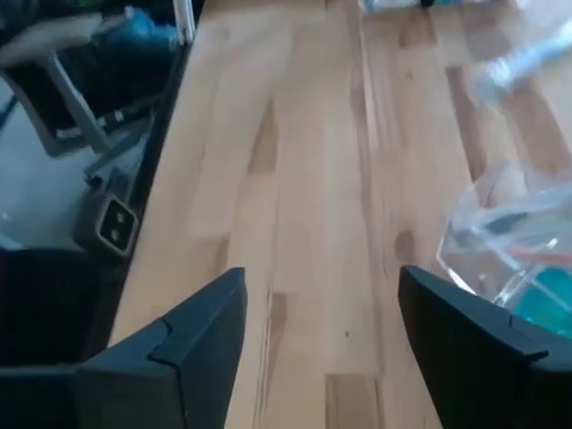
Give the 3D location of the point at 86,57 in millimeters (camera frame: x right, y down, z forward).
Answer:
(-524, -412, 1010)

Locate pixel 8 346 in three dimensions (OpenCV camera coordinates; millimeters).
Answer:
(-423, 201, 589)

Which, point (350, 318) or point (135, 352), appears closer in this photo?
point (135, 352)

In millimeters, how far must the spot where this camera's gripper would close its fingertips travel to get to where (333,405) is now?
195

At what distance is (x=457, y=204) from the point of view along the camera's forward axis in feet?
1.08

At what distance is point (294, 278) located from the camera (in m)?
0.32

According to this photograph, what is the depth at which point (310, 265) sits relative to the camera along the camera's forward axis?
32.7 centimetres

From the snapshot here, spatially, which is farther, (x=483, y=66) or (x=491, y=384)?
(x=483, y=66)

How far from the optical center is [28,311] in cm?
62.2

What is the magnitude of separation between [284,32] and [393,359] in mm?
421

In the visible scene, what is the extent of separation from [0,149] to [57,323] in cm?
159.7

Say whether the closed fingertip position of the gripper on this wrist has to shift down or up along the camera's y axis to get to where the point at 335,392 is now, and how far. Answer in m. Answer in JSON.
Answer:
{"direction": "down", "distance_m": 0.107}

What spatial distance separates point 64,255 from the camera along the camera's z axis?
0.70m

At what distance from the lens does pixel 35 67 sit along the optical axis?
36.56 inches

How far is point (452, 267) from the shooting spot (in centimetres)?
30.2

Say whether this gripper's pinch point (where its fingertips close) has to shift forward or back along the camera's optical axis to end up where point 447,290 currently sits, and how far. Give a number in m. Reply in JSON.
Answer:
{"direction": "back", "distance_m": 0.021}

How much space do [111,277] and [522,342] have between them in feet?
1.17

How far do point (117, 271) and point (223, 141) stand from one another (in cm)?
17.2

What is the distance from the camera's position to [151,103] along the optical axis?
1.14m

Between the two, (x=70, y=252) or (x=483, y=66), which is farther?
(x=70, y=252)

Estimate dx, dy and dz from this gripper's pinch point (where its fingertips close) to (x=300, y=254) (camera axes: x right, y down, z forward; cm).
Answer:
(0.1, 1.6, 22.5)

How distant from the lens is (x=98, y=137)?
3.635ft

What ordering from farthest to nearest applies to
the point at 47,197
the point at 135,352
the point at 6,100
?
the point at 6,100 → the point at 47,197 → the point at 135,352

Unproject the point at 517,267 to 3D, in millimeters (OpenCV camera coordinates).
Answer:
(176, 40, 286)

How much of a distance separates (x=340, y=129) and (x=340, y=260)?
0.15 m

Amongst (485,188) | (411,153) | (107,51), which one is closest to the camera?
(485,188)

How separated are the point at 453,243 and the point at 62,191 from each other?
5.388 ft
